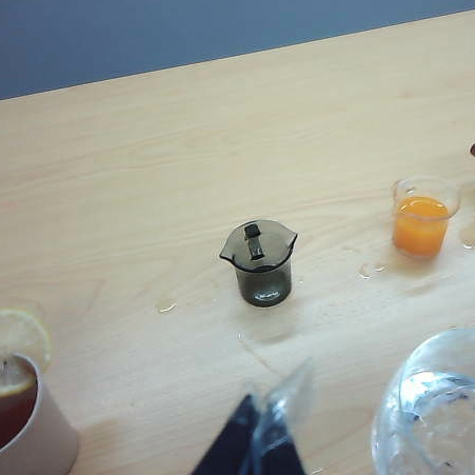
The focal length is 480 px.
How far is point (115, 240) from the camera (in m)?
0.505
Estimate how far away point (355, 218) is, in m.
0.518
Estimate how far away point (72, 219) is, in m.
0.527
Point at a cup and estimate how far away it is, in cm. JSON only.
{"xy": [426, 200], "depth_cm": 47.4}
